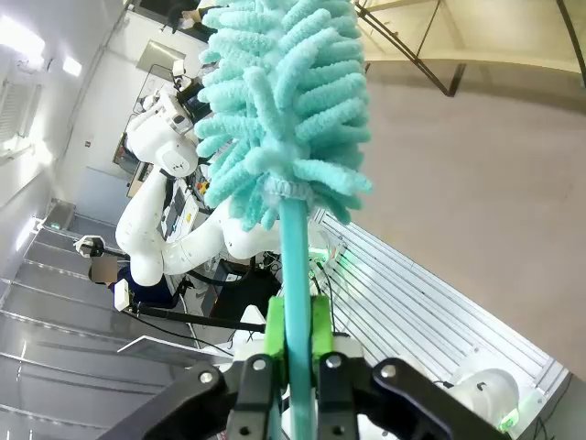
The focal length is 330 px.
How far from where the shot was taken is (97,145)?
5.388 metres

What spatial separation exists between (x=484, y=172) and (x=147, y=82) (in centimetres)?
639.9

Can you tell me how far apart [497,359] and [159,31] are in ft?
22.747

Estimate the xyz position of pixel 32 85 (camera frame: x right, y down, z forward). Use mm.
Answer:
(-2660, -1438, 2398)

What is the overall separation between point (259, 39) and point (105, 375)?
426.7cm

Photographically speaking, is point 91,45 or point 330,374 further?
point 91,45

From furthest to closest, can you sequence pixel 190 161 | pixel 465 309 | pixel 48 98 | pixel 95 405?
1. pixel 48 98
2. pixel 95 405
3. pixel 190 161
4. pixel 465 309

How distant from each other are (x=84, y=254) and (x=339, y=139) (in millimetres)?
2471

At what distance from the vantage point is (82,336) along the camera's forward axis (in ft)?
11.265

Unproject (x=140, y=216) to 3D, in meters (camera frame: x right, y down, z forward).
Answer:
(-0.432, -0.029, 0.871)

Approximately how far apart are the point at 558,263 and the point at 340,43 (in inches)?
23.00

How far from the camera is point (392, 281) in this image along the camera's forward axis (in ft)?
3.032

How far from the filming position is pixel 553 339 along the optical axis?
1.390 ft

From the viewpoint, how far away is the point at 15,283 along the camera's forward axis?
10.369 ft

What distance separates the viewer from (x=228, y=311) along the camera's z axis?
7.961 feet

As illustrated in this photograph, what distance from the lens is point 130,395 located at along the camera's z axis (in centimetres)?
323.3

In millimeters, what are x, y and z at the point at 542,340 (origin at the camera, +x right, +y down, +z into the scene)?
(437, 199, 441)

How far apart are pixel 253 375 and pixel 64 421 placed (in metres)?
3.900

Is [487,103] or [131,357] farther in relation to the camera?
[131,357]

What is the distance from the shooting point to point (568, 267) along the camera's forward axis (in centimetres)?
43.6

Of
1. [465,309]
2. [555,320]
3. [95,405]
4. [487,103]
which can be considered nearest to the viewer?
[555,320]

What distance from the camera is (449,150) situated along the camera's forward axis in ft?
2.342

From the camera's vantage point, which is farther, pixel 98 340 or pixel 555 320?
pixel 98 340
